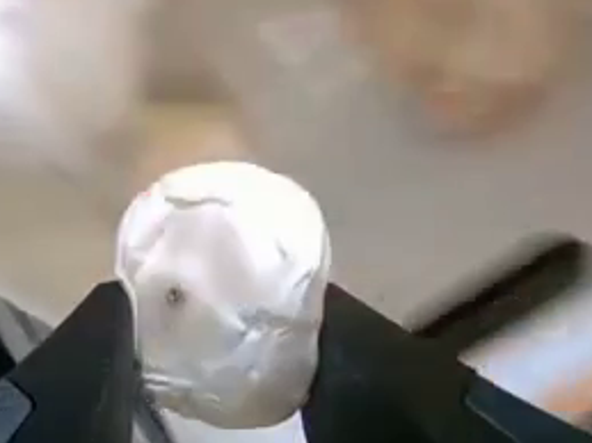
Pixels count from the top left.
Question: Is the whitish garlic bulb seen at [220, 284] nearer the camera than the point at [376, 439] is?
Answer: no

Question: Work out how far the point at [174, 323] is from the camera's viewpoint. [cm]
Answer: 10.1 centimetres

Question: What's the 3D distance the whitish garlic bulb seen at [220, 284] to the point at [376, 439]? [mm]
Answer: 31 millimetres

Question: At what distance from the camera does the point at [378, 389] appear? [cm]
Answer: 7.9 centimetres

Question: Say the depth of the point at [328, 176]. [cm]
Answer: 19.0 centimetres

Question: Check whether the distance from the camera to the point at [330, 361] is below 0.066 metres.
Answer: no

